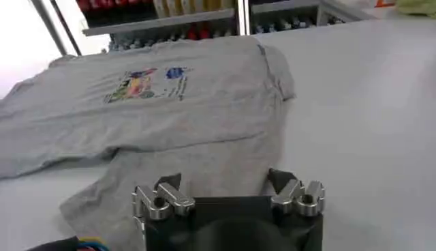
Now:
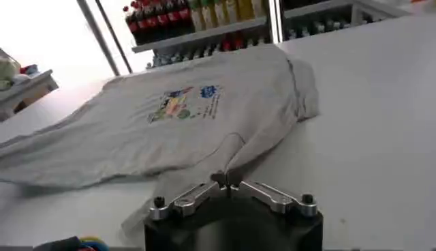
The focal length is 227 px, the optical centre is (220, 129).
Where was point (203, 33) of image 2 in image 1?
[166, 20]
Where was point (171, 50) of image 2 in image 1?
[130, 36]
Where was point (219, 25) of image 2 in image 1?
[183, 13]
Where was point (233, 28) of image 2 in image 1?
[199, 18]
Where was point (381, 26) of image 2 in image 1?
[350, 27]
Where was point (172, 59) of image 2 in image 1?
[131, 46]
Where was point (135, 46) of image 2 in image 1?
[86, 28]
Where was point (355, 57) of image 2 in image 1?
[327, 56]
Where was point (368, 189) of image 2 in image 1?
[353, 221]
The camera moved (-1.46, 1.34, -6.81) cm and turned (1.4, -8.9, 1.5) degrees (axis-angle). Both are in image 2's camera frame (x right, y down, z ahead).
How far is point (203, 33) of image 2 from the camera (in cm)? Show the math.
Same point in image 1: (166, 20)
Lens distortion: small
With the camera's turn undone = (166, 20) rotated by (-1.4, 8.9, -1.5) degrees = (200, 30)
Shift in x = 200 - 203 = -3 px, too small to triangulate
Estimated depth ≈ 136.4 cm
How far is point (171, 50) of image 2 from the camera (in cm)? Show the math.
Same point in image 1: (130, 36)
Lens distortion: small
With the camera's turn undone = (130, 36) rotated by (-1.4, 8.9, -1.5) degrees = (167, 48)
Shift in x = 167 - 171 = -4 px, too small to triangulate
Estimated depth ≈ 167.0 cm
